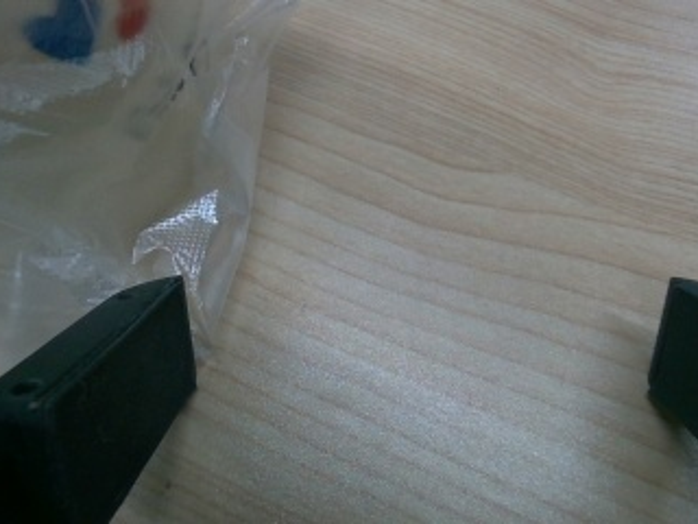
<question>Tell me the distance from the camera to the surface at (507, 352). (in cm) Digits only.</question>
<answer>10.2</answer>
<question>Need depth of the surface at (552, 232) from the camera. (in cm) Digits only.</question>
<answer>11.3</answer>
<question>I want to know how far the surface at (690, 389) is from the camera. (in cm) Digits only.</question>
<answer>7.4</answer>
<question>Find how much deeper the surface at (275, 208) is than the surface at (487, 405) in this image. (in cm) Digits only.</question>
<answer>2.3</answer>
